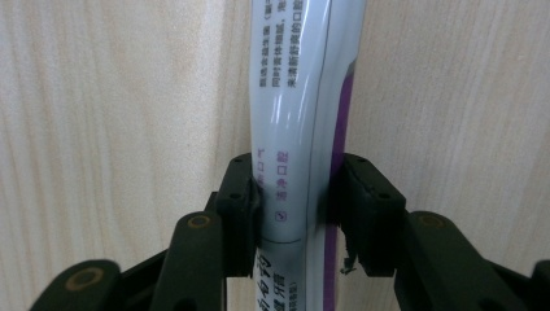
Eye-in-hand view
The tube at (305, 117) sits 0.059 m from the camera.
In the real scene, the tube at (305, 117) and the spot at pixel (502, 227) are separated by 0.111 m, point to point.
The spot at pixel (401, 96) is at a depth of 0.101 m.
